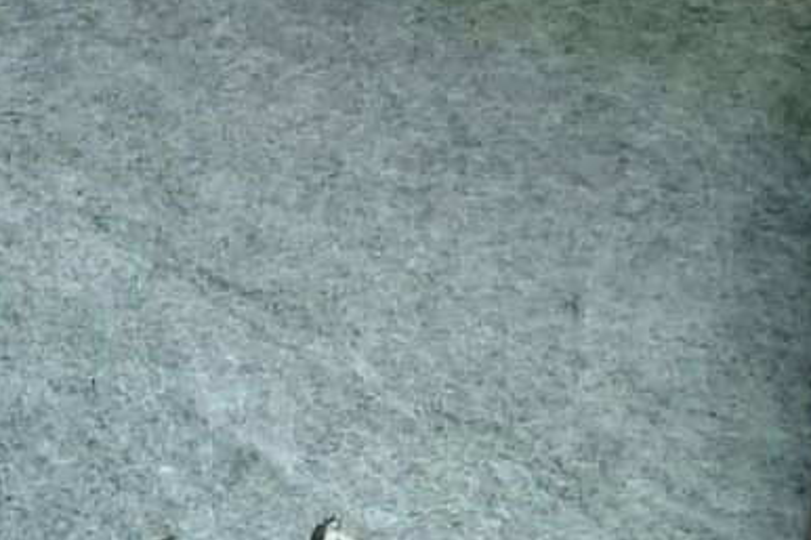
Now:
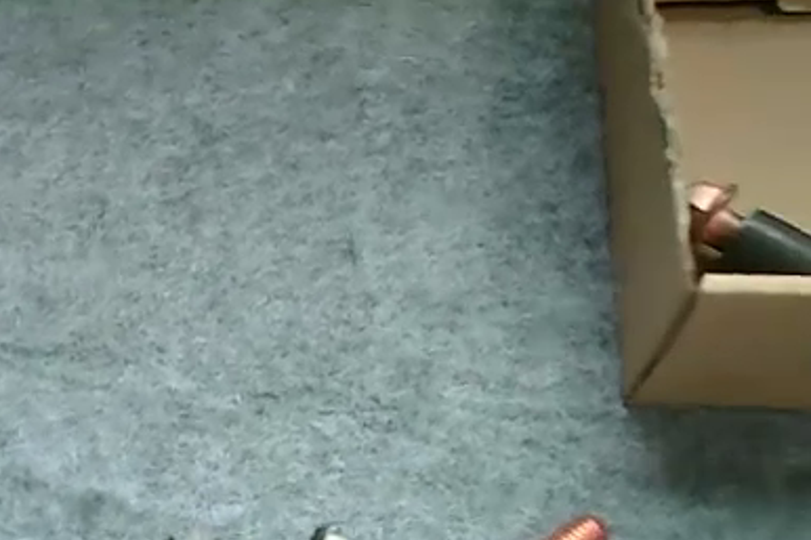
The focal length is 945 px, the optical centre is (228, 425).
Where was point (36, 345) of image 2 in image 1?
[235, 281]
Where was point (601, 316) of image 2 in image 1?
[805, 462]
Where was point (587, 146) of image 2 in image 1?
out of view
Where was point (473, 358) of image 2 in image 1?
[667, 457]
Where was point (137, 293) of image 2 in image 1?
[348, 267]
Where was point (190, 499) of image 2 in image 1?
[345, 490]
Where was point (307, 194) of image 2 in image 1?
[546, 231]
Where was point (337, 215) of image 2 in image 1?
[570, 264]
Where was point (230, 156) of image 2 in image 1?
[478, 166]
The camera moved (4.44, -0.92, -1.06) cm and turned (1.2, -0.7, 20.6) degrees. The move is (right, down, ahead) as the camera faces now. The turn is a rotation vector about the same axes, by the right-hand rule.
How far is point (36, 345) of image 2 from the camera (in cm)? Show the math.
Same point in image 1: (235, 281)
Lens distortion: small
With the camera's turn undone = (235, 281) rotated by (-1.2, 0.7, -20.6) degrees = (199, 305)
Disparity in x = 199 - 36 = 163 px
Pixels from centre = 199 - 228 = -29 px
Depth = (focal length × move right - pixels from centre × move ahead) / disparity = (945 × 4.44 - (-29) × (-1.06)) / 163 = (4195.8 - 30.74) / 163 = 4165.06 / 163 = 25.6 cm
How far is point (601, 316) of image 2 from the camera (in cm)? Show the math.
Same point in image 1: (805, 462)
Lens distortion: small
With the camera's turn undone = (805, 462) rotated by (-1.2, 0.7, -20.6) degrees = (799, 273)
Disparity in x = 799 - 601 = 198 px
Pixels from centre = 799 - 228 = 571 px
Depth = (focal length × move right - pixels from centre × move ahead) / disparity = (945 × 4.44 - 571 × (-1.06)) / 198 = (4195.8 - (-605.26)) / 198 = 4801.06 / 198 = 24.2 cm
